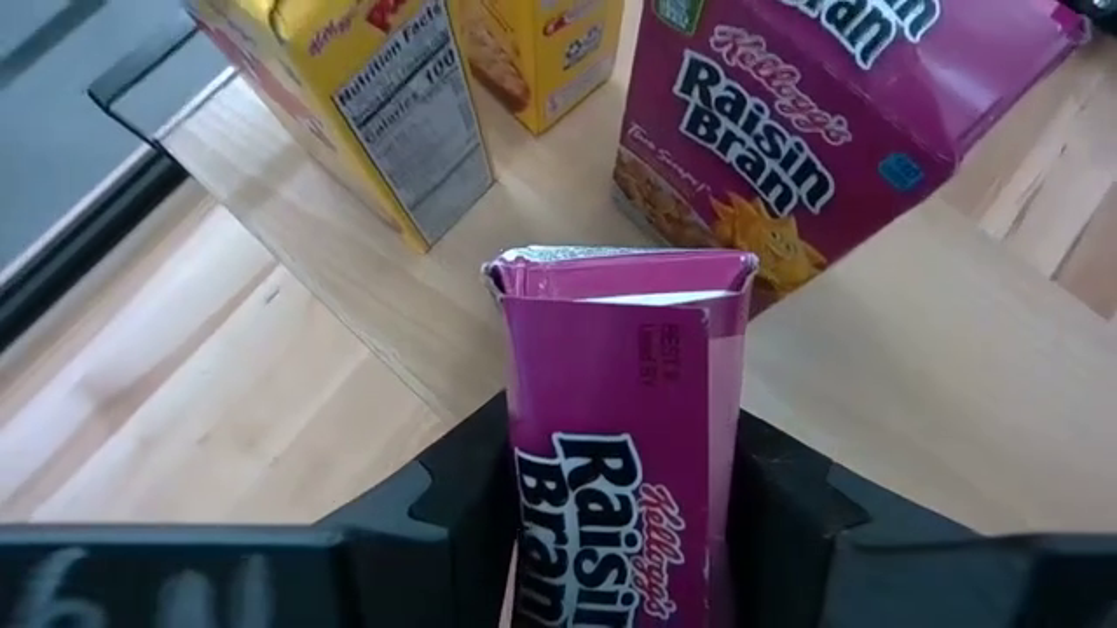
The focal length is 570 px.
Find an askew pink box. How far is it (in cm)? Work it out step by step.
Position in the image: (625, 316)
Edges: (512, 436), (733, 438)
Size in pixels = sqrt((733 - 512)**2 + (438 - 436)**2) = 221 px
Actual size ~ 2.8 cm
Depth = focal length * actual size / size in pixels = 570 * 2.8 / 221 = 7.2 cm
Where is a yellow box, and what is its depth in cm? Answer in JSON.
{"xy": [541, 42], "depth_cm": 17.7}
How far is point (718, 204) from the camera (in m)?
0.17
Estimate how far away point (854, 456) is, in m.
0.21
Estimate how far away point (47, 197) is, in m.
0.41
